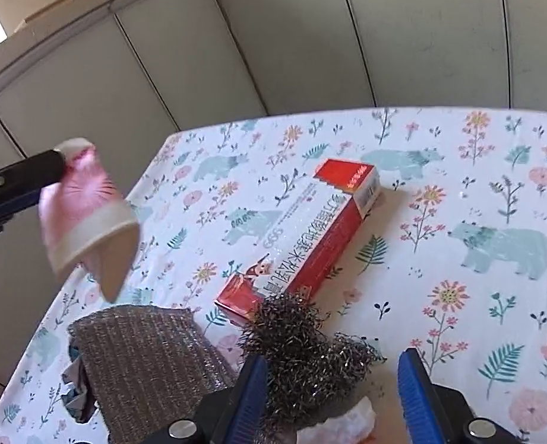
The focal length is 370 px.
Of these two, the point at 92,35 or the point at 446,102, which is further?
the point at 446,102

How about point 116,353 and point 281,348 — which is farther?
point 116,353

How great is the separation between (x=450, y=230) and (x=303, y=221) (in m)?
0.095

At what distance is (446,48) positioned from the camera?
80.0cm

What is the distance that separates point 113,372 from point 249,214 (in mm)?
166

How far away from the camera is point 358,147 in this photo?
306mm

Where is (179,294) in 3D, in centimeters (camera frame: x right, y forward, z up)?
(-7.3, 26.9, -5.3)

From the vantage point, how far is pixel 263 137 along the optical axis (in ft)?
1.232

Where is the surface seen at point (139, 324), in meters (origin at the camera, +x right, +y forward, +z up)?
(-0.083, 0.205, -0.059)

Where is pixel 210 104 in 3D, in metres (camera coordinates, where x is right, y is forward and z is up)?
(-0.187, 1.005, 0.339)

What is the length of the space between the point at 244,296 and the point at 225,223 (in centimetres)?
10.8

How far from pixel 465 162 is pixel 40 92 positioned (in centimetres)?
72.4

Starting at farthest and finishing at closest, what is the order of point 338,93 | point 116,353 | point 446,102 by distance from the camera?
point 338,93, point 446,102, point 116,353

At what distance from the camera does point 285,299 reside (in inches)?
6.75

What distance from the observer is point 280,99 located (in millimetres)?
1168

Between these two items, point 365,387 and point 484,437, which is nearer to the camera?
point 484,437

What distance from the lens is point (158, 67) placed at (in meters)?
0.831

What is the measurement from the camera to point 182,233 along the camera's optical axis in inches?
12.69

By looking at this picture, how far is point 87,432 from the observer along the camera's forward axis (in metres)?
0.208

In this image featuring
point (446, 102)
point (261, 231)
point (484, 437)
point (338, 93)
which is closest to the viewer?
point (484, 437)

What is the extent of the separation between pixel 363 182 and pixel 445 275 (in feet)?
0.274

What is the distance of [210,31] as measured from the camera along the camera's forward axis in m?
0.965

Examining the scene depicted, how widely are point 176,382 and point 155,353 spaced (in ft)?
0.068
